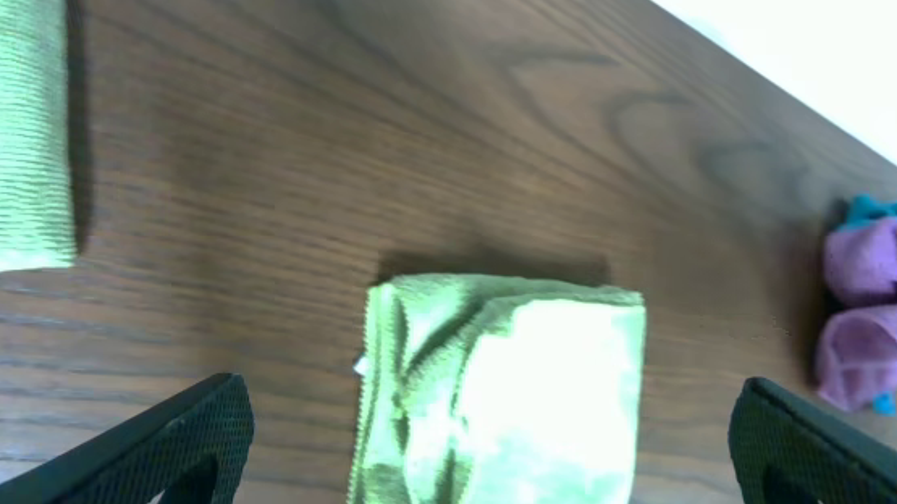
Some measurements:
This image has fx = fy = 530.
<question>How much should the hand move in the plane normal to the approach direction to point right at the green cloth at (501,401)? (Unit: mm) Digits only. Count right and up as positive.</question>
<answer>[8, -104]</answer>
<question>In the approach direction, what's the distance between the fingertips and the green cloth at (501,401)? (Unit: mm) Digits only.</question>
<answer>103</answer>
